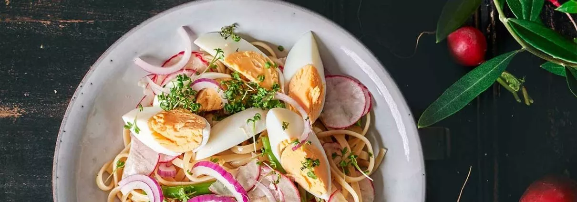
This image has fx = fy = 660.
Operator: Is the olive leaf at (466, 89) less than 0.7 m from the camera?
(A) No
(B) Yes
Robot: B
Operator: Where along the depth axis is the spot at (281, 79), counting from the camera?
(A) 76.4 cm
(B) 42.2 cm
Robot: B
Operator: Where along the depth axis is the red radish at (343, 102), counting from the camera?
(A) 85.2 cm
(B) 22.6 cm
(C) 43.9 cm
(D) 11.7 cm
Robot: C
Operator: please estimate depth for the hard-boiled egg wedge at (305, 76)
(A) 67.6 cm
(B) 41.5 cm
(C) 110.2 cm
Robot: B
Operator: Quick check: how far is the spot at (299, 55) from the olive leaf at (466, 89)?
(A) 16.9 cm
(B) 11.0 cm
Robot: B
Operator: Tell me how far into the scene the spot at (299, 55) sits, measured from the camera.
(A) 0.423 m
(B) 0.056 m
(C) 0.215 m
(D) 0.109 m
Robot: A
